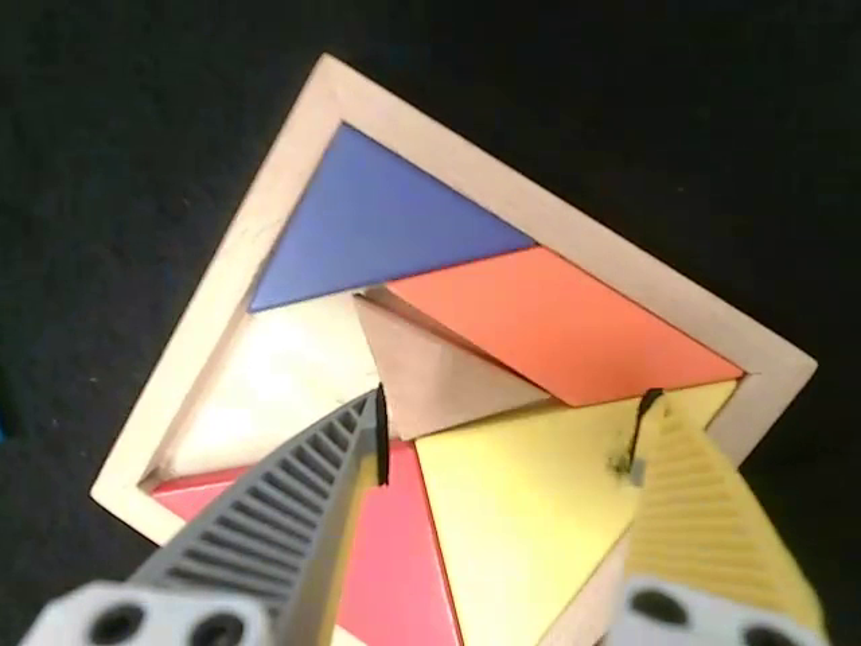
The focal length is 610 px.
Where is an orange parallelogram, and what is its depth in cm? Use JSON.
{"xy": [565, 325], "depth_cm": 13.5}
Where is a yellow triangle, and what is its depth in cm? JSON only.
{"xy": [525, 526], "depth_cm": 14.4}
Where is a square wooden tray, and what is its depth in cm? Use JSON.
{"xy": [444, 150], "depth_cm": 13.1}
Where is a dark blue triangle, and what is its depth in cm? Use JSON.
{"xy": [378, 222], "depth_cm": 13.9}
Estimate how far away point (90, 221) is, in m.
0.154
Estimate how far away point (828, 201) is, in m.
0.125
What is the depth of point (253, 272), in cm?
14.6
